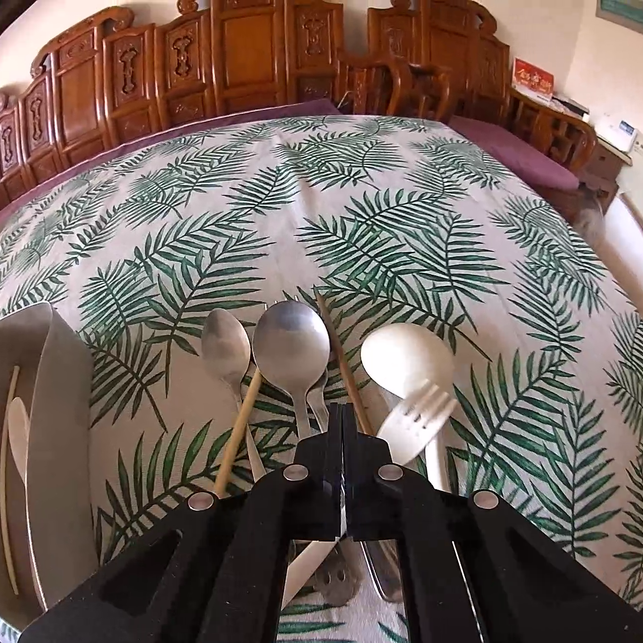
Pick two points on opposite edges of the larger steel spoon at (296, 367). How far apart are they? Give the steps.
True span ≈ 3.7 cm
Opposite edges: (269, 382), (330, 351)
Span in the image = √((330 − 269)² + (382 − 351)²) = 68 px
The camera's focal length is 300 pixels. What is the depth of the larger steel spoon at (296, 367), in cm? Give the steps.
Distance from the camera = focal length × true span / span in the image = 300 × 3.7 / 68 = 16.3 cm
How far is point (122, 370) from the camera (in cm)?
16.1
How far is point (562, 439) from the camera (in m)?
0.152
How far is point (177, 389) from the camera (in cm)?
15.9
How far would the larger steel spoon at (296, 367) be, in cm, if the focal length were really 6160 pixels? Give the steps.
Distance from the camera = focal length × true span / span in the image = 6160 × 3.7 / 68 = 335.2 cm
